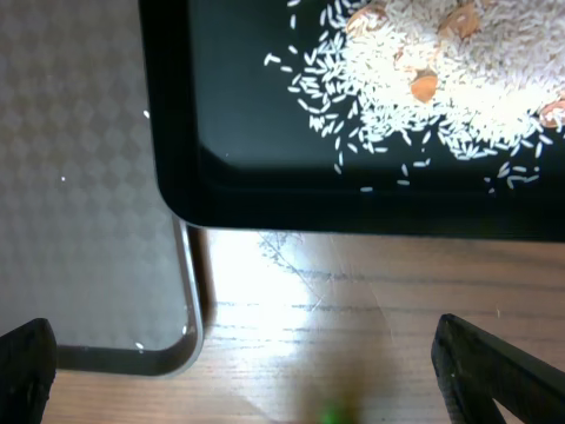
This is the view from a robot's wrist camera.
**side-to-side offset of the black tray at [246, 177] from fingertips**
Right: 0.5 cm

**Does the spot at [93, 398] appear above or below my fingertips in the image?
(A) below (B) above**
A

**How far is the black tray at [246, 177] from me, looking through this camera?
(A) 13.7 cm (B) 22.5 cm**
B

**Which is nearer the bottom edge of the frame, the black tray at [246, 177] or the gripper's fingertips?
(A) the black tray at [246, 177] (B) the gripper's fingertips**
B

